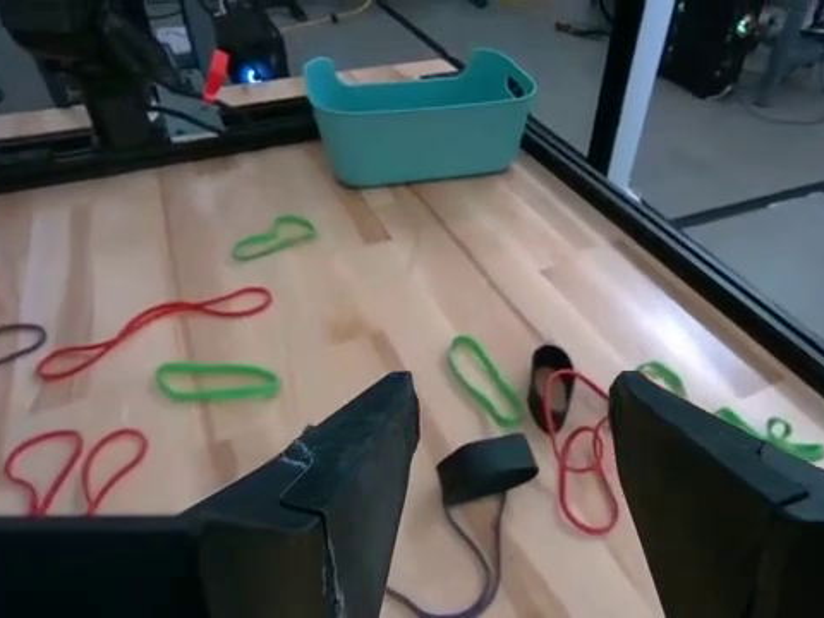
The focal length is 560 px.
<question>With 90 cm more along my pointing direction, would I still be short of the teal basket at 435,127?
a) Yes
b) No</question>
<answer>b)</answer>
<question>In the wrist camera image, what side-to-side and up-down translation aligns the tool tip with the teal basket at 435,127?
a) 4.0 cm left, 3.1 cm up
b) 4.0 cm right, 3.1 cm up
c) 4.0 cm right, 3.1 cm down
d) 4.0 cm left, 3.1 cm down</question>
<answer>a)</answer>
